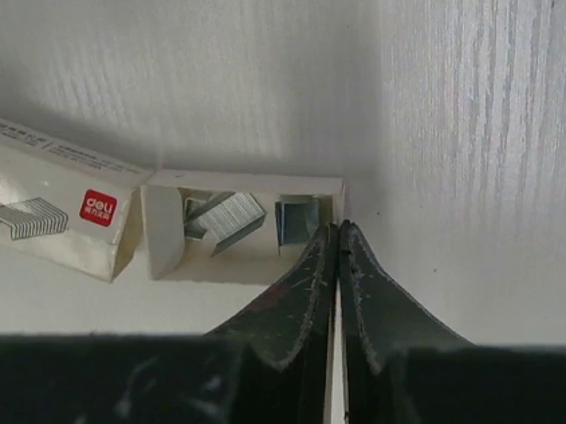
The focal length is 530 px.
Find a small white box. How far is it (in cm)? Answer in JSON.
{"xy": [20, 187], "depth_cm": 13.9}
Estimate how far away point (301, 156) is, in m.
0.15
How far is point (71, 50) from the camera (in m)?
0.14
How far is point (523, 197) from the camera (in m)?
0.15
